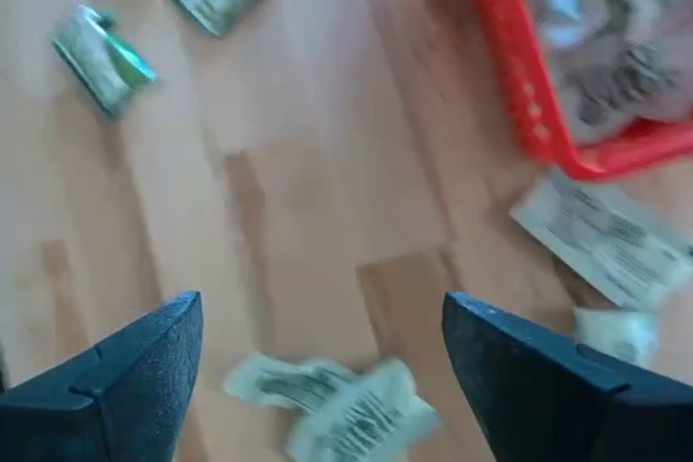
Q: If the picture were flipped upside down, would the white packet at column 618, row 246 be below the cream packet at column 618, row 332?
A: yes
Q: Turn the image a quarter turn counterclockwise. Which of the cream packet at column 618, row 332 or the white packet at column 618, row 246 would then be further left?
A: the white packet
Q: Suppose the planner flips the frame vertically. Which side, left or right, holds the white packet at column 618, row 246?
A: right
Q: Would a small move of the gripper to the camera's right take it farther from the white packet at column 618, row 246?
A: no
